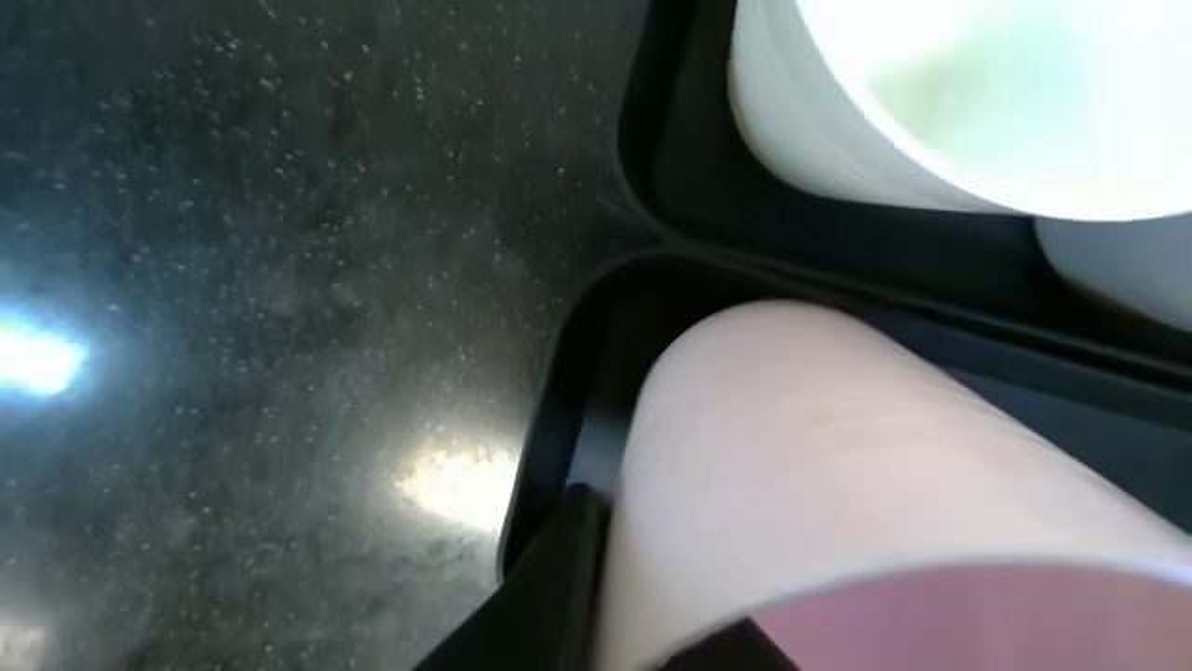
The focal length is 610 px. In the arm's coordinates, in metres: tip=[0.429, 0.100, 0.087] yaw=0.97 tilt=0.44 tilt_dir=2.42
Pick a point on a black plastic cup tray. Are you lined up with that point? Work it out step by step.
Black plastic cup tray: pixel (568, 420)
Where the gripper would land: (585, 467)
Offset right in the picture ≈ -0.004 m
Offset up in the picture ≈ 0.013 m
Picture right, in the arm's axes = (cos(yaw), sin(yaw)) = (cos(0.97), sin(0.97)) = (0.565, 0.825)
Picture up, in the arm's axes = (-sin(yaw), cos(yaw)) = (-0.825, 0.565)
Move = offset right × picture right + offset up × picture up = -0.004 × (0.565, 0.825) + 0.013 × (-0.825, 0.565) = (-0.013, 0.004) m
Goal = tip + move = (0.429, 0.100) + (-0.013, 0.004) = (0.416, 0.104) m
Distance to move = √((-0.013)² + 0.004²) = 0.014 m
Lined up (within 0.02 m)? 0.014 < 0.02, so yes
